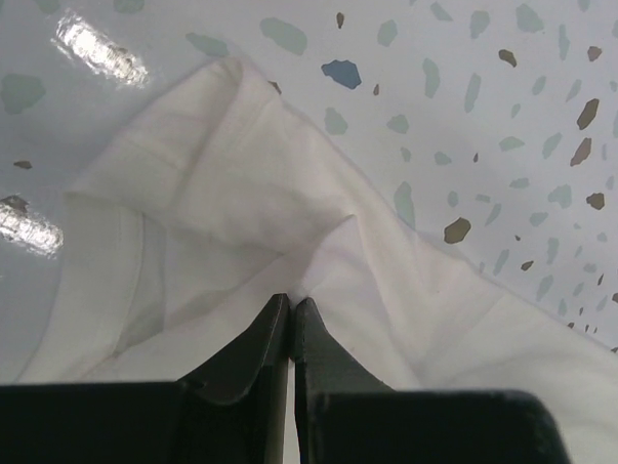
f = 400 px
Say the depth of pixel (248, 113).
Answer:
0.165 m.
what is distance of pixel (569, 309) to the camera
Answer:
0.283 m.
Depth to pixel (230, 6), please.
Answer:
0.158 m.
is the camera less than 0.47 m away from pixel (477, 237)
Answer:
Yes.
